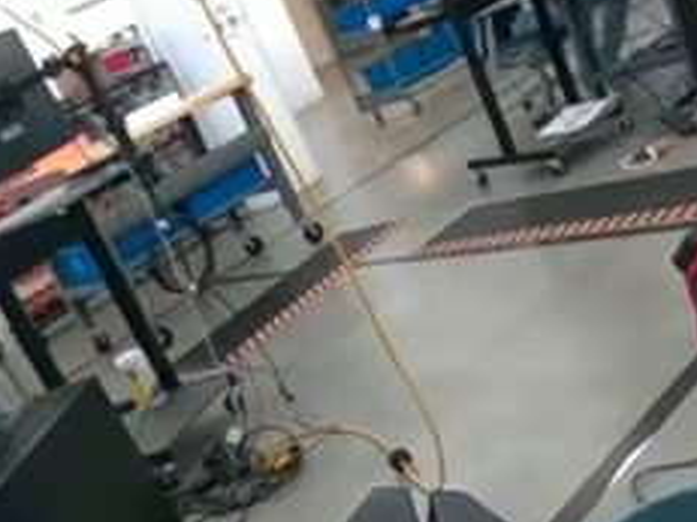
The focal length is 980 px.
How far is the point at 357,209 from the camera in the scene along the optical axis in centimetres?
530.9

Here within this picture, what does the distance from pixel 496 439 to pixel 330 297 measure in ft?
5.681

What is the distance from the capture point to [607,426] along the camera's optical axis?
7.934ft

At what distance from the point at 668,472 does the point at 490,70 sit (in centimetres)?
333.1

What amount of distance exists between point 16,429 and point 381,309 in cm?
169.2

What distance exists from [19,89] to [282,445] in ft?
4.672

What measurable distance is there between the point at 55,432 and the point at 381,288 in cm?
188.4

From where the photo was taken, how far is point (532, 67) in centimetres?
512.6

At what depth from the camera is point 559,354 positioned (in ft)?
9.492

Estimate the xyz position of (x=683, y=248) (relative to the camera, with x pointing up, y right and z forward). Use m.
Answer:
(0.023, 0.748, 2.208)

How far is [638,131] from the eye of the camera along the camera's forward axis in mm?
4515

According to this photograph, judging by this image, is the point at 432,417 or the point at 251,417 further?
the point at 251,417

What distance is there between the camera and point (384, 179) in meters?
5.623

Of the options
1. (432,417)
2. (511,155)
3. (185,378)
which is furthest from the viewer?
(511,155)

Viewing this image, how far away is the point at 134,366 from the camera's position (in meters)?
3.686

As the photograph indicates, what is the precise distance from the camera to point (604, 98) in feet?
15.411

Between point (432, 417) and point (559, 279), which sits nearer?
point (432, 417)

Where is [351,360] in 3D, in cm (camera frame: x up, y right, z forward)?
(-36.3, 0.9, 350.2)

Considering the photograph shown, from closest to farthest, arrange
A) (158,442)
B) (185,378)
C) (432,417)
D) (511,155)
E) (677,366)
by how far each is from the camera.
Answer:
1. (677,366)
2. (432,417)
3. (158,442)
4. (185,378)
5. (511,155)

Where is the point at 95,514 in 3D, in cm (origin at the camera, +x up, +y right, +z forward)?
(-65.2, -65.2, 244.6)

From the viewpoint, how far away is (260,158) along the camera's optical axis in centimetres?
499.6

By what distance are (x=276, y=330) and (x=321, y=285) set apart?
40.4 cm

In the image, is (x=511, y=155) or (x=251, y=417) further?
(x=511, y=155)
